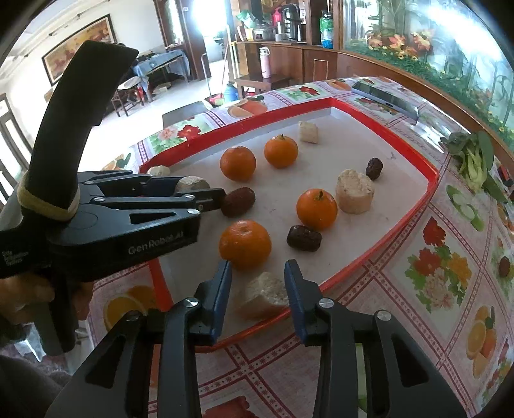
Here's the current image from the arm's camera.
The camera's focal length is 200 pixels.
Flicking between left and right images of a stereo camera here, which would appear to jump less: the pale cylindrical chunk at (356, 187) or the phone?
the phone
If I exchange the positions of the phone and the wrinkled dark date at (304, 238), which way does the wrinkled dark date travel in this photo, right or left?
right
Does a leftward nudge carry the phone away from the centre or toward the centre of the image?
toward the centre
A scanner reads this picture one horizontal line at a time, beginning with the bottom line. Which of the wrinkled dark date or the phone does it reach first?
the wrinkled dark date
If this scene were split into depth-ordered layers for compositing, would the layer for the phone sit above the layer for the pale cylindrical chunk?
no
